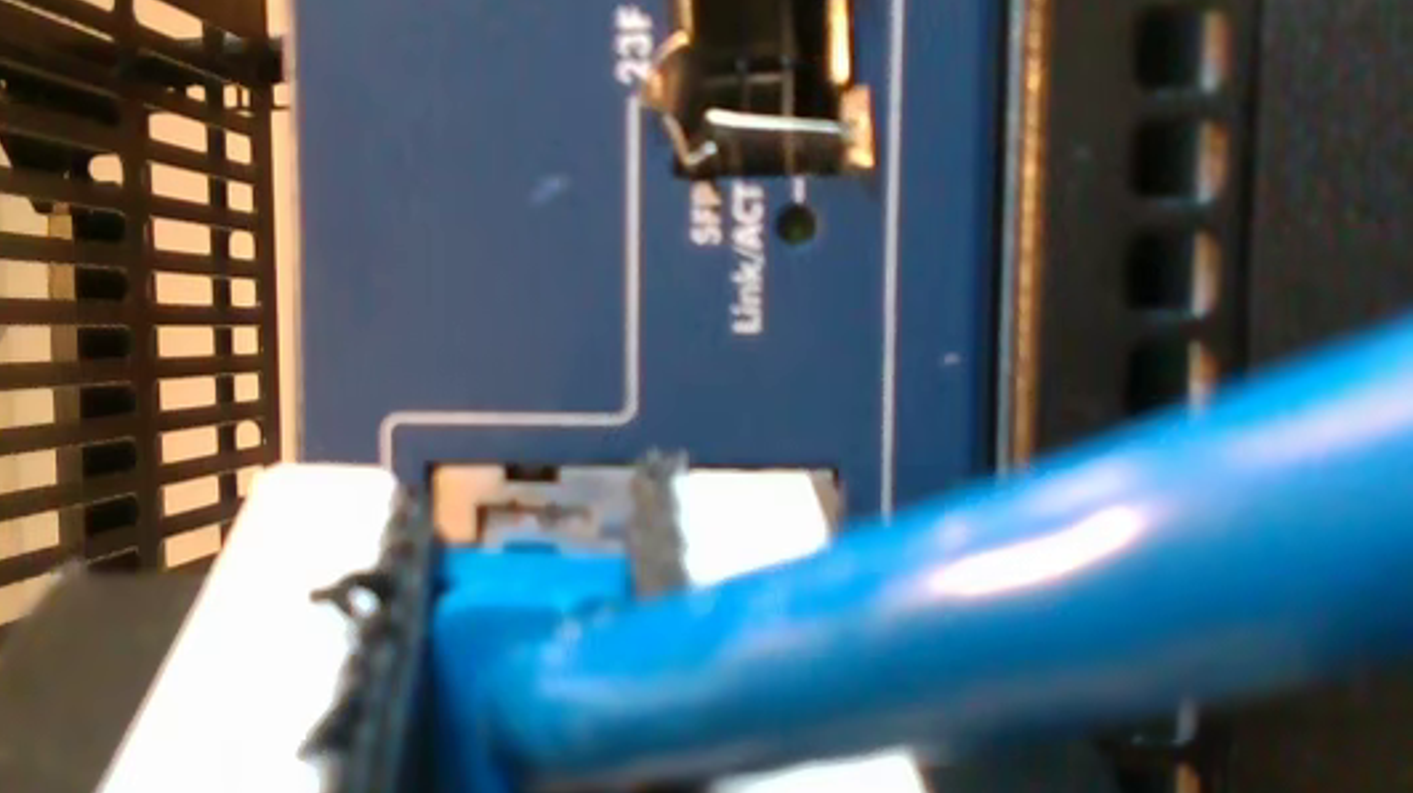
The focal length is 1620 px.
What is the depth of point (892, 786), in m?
0.074
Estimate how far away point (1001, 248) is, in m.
0.093
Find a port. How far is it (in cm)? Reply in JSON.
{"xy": [759, 94], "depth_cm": 9.5}
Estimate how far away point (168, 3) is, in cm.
43.1
